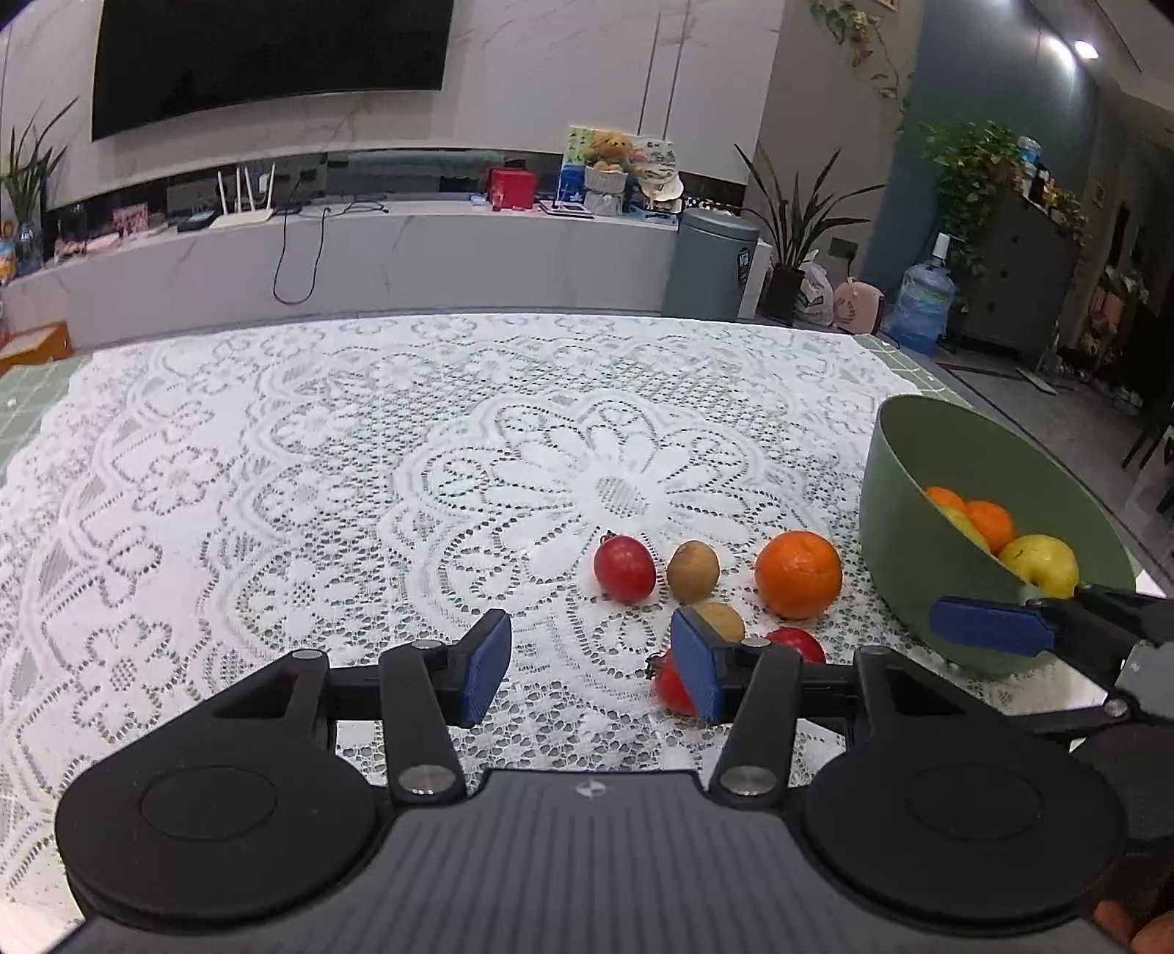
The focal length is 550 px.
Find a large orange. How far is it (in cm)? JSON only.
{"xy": [797, 571], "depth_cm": 23.8}
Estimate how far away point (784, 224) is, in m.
1.788
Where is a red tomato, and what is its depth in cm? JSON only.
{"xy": [625, 571], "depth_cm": 23.8}
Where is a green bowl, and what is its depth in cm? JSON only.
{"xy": [927, 442], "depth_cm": 32.2}
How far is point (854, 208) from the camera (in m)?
2.016
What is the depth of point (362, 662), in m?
0.202
